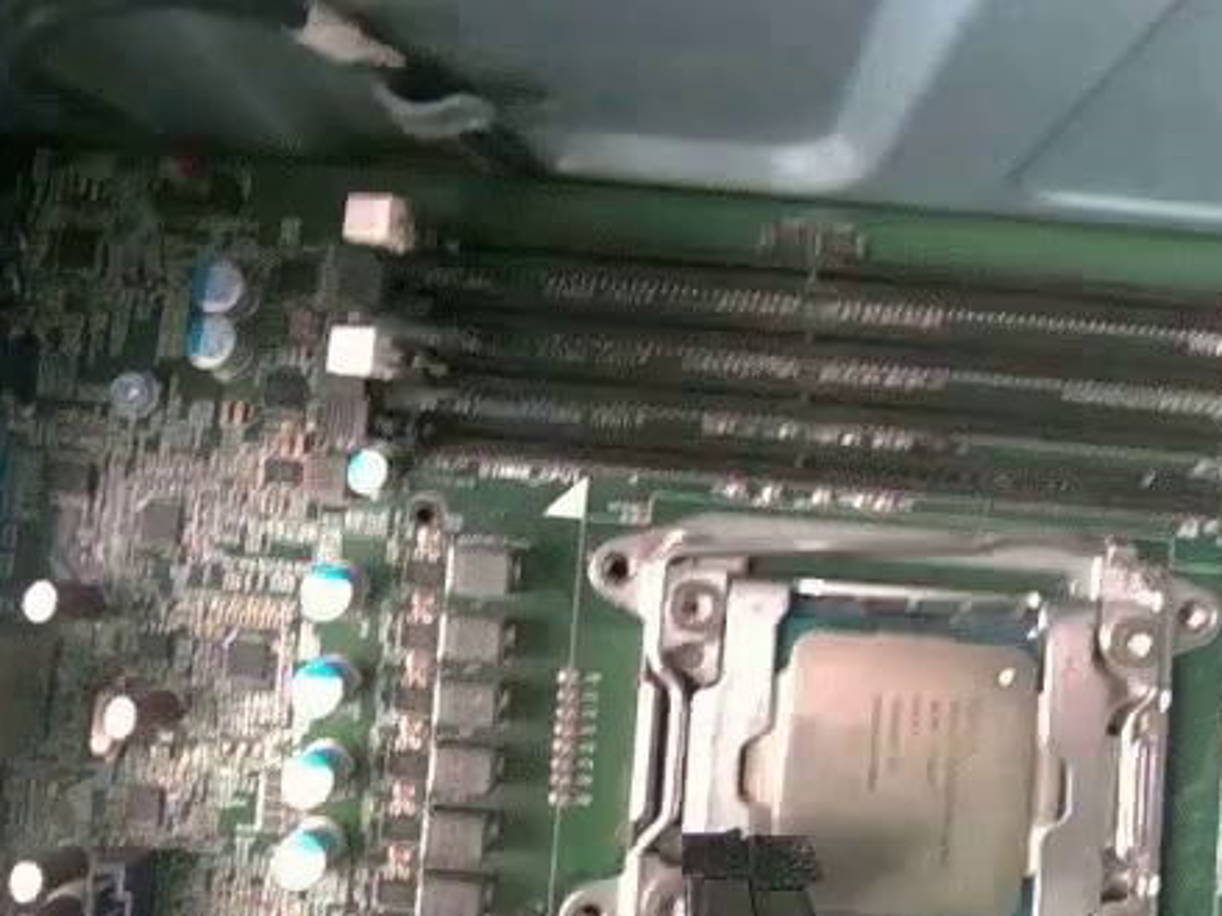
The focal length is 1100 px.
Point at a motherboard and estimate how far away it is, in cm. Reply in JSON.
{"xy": [480, 535], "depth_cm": 17.8}
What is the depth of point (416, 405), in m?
0.18
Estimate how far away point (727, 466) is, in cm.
17.9
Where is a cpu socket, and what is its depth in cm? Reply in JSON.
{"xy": [939, 703], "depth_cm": 17.0}
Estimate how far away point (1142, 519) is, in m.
0.18
